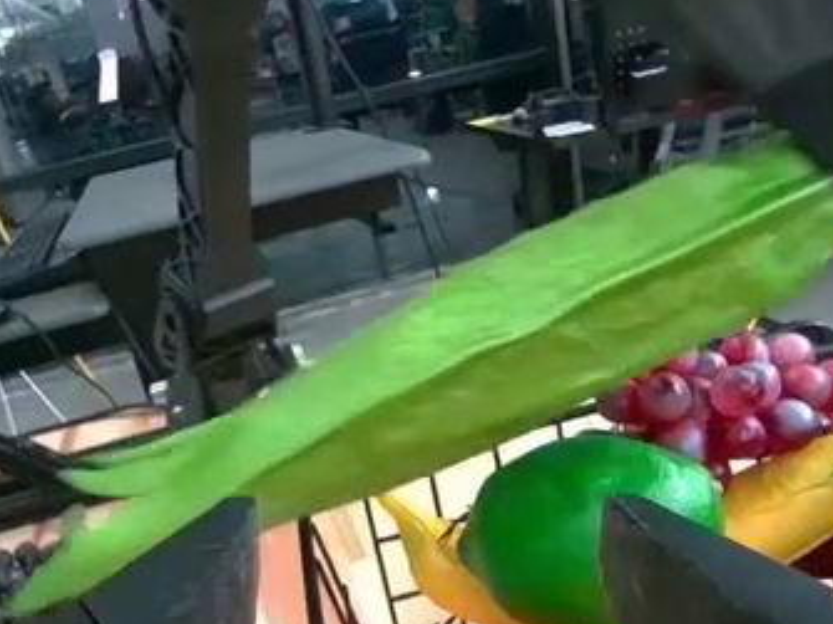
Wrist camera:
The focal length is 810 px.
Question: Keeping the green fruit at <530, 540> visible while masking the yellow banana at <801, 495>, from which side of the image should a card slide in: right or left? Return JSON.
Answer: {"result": "right"}

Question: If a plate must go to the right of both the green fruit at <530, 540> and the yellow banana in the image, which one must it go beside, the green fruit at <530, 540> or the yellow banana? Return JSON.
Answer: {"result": "the yellow banana"}

